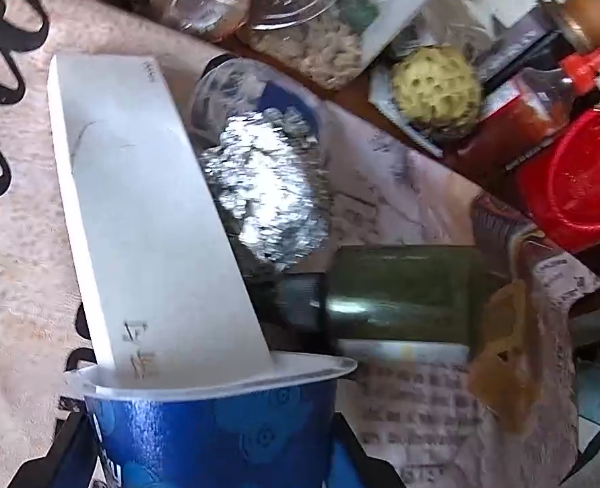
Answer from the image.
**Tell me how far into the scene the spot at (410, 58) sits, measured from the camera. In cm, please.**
27.5 centimeters

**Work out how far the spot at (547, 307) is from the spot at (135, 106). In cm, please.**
35.6 centimeters

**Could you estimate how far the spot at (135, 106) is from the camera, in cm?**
15.6 centimeters

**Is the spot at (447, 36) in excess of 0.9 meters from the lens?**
no

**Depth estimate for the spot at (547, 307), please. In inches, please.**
12.9 inches

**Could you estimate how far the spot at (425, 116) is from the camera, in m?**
0.278 meters

